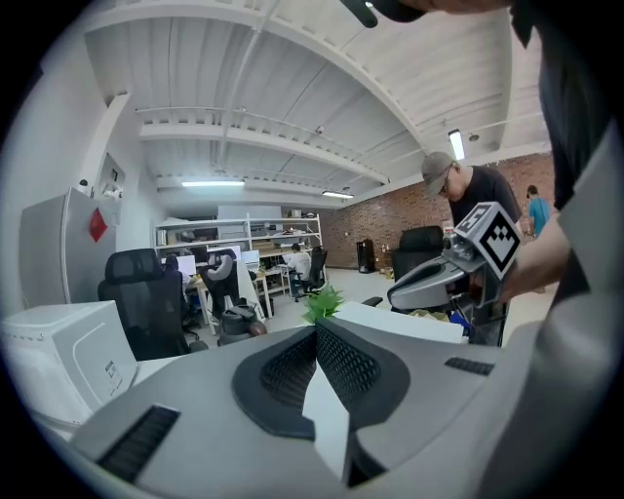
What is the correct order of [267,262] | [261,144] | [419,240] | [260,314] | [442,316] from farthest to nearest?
1. [267,262]
2. [261,144]
3. [260,314]
4. [419,240]
5. [442,316]

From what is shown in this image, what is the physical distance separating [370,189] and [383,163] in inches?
65.30

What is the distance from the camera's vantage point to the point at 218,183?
2290mm

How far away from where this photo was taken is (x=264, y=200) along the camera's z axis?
3.770 metres

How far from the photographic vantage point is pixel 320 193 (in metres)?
4.456

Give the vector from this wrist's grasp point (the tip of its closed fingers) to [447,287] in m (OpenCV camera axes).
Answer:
(0.153, -0.005, 0.028)

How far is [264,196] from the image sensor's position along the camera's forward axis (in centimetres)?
376.0

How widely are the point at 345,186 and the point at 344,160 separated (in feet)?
5.022

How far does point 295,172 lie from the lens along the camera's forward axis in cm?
329.7

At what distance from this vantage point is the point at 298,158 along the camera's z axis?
2.752m

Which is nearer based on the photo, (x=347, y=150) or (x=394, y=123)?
(x=394, y=123)

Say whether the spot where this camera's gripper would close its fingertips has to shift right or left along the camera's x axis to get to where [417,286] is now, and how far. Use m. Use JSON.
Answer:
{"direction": "right", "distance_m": 0.126}

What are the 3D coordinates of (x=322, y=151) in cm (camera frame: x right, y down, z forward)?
(15.8, -180.3, 249.1)

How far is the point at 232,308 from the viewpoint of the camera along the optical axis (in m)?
0.361

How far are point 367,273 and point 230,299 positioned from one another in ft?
13.844

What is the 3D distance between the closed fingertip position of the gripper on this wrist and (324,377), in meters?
0.383

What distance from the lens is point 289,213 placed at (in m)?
3.659

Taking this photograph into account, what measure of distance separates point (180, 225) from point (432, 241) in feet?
12.379

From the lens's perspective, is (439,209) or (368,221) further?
(368,221)

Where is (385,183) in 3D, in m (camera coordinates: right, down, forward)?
(2.234, -1.968, 4.109)

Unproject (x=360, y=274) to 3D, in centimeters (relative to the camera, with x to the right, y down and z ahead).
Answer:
(153.0, 91.4, 467.5)

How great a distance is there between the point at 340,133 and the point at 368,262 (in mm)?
3860

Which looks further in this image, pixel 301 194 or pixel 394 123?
pixel 301 194

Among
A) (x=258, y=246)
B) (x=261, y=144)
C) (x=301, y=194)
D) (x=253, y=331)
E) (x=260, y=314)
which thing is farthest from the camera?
(x=301, y=194)

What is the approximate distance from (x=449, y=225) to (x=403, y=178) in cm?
192.5

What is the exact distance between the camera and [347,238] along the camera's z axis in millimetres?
5409

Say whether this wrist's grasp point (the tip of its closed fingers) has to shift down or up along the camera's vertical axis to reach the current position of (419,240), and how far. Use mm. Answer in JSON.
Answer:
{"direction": "up", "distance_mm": 102}
